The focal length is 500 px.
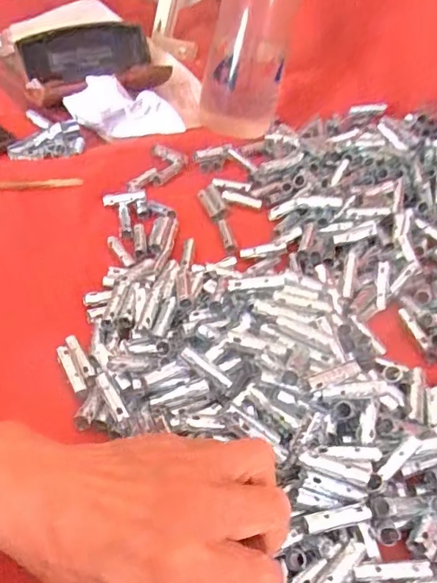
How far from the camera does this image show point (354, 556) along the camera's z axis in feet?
0.824

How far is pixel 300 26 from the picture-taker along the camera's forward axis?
65.8 centimetres

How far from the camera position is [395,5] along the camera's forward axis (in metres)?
0.685

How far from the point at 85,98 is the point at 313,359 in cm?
39.2

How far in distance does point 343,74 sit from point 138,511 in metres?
0.671

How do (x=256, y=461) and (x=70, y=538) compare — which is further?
(x=256, y=461)

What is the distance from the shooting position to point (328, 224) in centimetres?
50.5

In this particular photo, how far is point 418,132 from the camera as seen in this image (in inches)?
23.75

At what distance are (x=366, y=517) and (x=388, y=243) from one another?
0.276 meters

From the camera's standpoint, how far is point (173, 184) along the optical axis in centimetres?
54.6

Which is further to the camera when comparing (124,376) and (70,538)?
(124,376)

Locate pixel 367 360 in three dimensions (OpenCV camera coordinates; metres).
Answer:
(0.097, 0.050, 0.350)

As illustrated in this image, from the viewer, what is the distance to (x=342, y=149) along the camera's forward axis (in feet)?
1.940

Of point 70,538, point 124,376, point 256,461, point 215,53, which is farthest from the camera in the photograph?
point 215,53

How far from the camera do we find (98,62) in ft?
2.216

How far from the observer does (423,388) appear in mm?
346

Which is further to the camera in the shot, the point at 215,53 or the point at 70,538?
the point at 215,53

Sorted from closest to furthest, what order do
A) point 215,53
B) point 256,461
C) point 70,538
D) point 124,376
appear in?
point 70,538
point 256,461
point 124,376
point 215,53

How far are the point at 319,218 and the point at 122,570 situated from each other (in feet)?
1.265

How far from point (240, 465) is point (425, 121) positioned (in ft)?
1.590

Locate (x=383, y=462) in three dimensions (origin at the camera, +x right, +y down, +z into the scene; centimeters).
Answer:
(9.7, 10.4, 30.1)

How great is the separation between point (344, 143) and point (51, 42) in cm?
35.6

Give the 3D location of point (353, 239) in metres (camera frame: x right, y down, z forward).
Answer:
(0.115, -0.038, 0.488)
